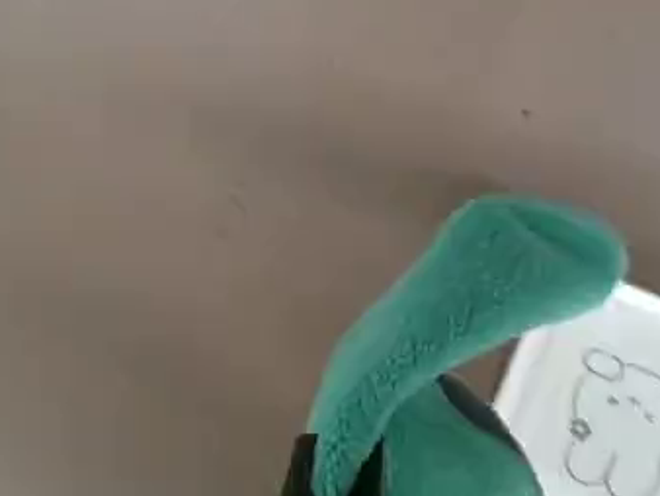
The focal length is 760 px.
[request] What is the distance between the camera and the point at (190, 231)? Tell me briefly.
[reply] Roughly 427 mm from the viewpoint.
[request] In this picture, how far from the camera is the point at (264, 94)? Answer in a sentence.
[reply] It's roughly 400 mm from the lens.
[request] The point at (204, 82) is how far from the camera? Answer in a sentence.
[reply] The camera is 414 mm from the point at (204, 82).
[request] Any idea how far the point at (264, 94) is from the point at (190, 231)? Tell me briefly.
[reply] Approximately 88 mm.
